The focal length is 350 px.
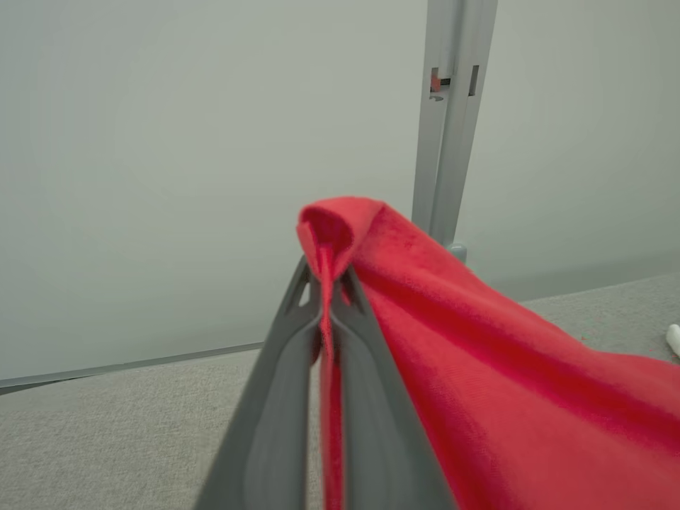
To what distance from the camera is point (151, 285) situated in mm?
504

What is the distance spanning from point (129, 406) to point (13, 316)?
18.53 inches

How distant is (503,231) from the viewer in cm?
55.3

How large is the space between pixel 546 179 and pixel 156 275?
22.97 inches

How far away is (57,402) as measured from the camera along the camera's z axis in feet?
0.740

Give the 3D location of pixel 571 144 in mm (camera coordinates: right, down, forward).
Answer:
(311, -149, 482)

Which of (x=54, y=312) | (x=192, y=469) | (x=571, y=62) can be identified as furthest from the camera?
(x=54, y=312)

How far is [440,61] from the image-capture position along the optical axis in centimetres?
39.5

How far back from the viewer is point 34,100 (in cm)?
34.0

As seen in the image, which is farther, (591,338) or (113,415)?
(591,338)

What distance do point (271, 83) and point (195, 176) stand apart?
0.149 meters

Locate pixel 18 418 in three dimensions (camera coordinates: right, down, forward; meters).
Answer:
(-0.221, 0.114, 0.215)

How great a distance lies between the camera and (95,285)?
48.9cm

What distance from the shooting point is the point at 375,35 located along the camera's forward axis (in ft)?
1.201

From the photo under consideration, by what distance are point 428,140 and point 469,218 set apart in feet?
0.482

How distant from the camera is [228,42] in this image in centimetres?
34.5

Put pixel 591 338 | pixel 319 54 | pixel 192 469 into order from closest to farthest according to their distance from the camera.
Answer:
pixel 192 469 → pixel 591 338 → pixel 319 54

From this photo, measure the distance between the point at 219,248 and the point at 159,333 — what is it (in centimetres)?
20.5

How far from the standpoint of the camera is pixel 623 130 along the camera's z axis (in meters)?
0.481

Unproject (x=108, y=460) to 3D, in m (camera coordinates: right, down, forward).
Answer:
(-0.133, 0.119, 0.188)

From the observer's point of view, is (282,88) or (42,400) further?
(282,88)

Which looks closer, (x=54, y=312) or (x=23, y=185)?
(x=23, y=185)

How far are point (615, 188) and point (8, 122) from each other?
0.811 meters
